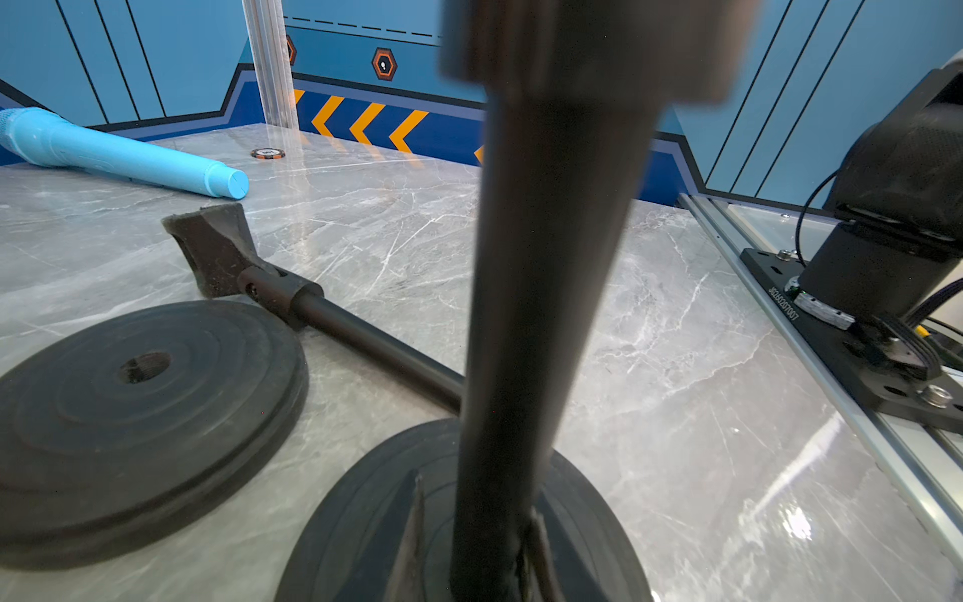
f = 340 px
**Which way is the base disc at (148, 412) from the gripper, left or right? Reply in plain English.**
Relative to my fingers, the base disc at (148, 412) is on my left.

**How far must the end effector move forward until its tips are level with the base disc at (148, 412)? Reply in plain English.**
In the pointing direction, the distance still to close between the jaws and the base disc at (148, 412) is 0.028m.

